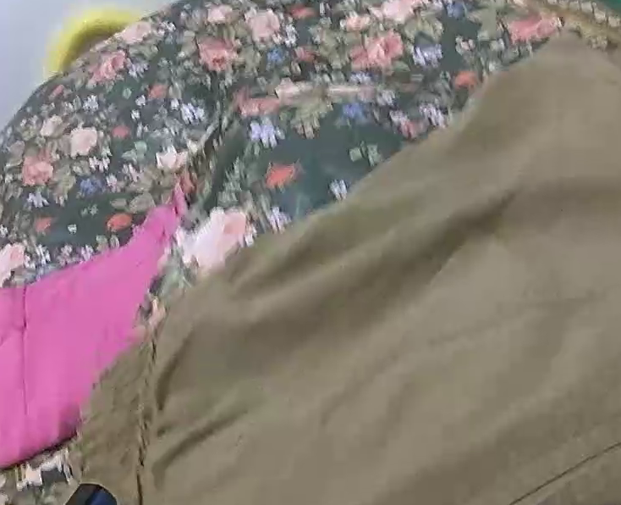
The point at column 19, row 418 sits 13.4 inches from the camera.
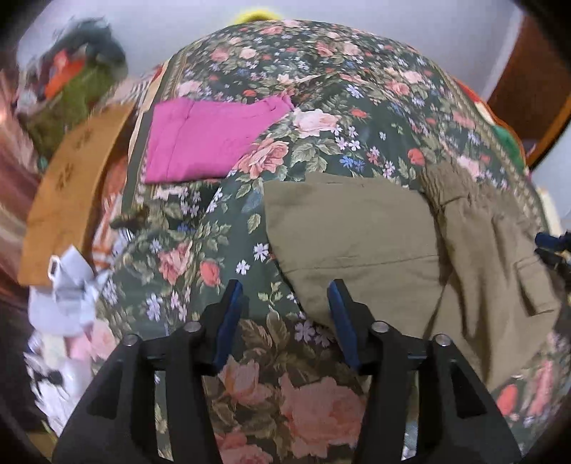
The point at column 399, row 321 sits 4.4 inches from the camera.
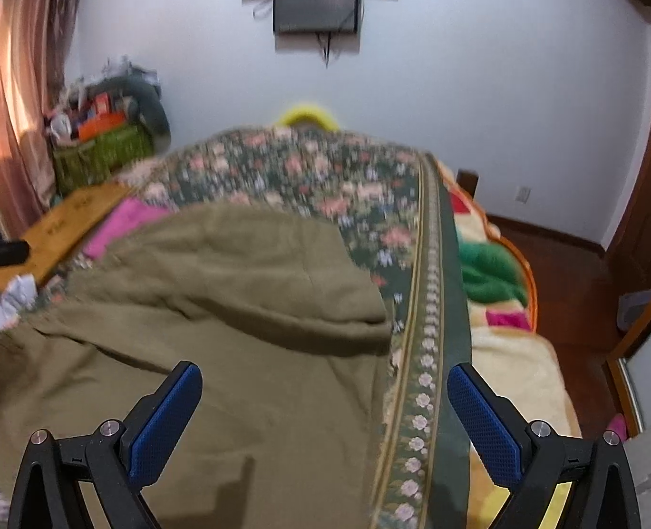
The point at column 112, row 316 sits 8.0 inches from the camera.
